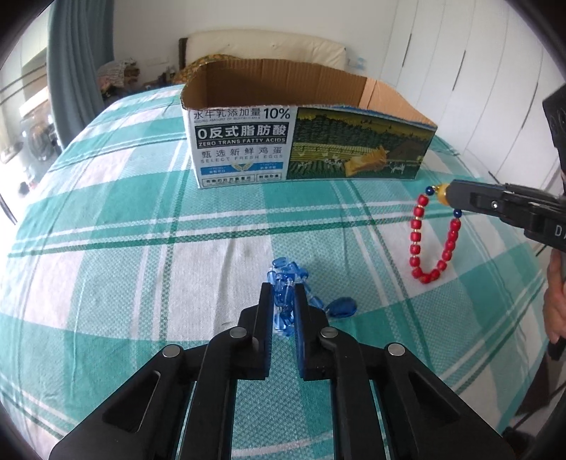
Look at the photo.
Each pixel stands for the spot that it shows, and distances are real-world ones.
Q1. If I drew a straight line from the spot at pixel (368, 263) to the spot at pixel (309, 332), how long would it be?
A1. Taking depth into account, the spot at pixel (368, 263) and the spot at pixel (309, 332) are 10.2 cm apart.

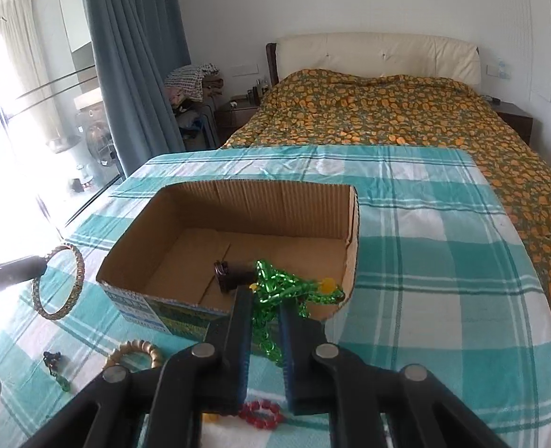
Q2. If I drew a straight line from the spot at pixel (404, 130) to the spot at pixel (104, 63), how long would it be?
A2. Taking depth into account, the spot at pixel (404, 130) and the spot at pixel (104, 63) are 182.2 cm apart.

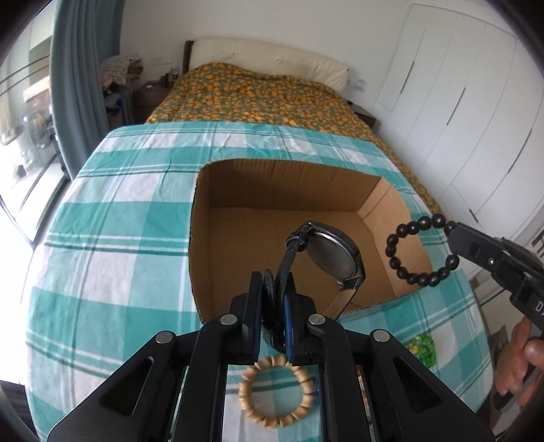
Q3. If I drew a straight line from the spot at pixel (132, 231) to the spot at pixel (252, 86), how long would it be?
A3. Taking depth into account, the spot at pixel (132, 231) and the spot at pixel (252, 86) are 177.1 cm apart.

